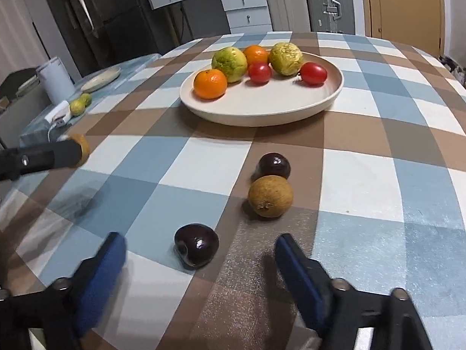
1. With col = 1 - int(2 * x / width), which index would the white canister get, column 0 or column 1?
Column 1
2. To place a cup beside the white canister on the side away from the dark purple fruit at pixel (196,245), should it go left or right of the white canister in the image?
Left
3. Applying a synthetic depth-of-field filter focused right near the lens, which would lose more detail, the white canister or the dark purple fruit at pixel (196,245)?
The white canister
